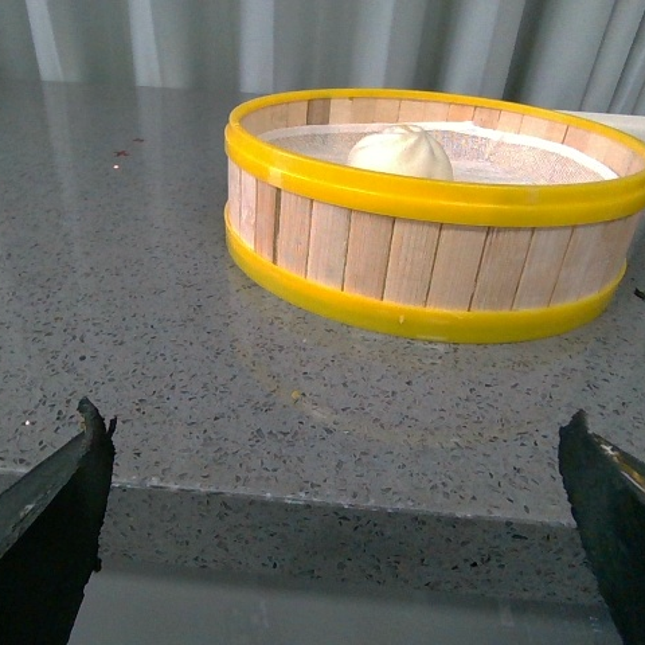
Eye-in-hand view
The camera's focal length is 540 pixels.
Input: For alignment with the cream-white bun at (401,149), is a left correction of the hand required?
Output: no
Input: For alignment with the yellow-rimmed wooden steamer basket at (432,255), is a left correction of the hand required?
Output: no
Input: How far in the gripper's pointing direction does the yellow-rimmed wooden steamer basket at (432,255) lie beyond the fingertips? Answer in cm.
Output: The fingertips would come level with the yellow-rimmed wooden steamer basket at (432,255) after a forward move of 11.9 centimeters.
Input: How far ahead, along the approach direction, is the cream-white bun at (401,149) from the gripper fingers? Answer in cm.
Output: The remaining forward travel before the fingers are even with the cream-white bun at (401,149) is 20.3 centimeters.
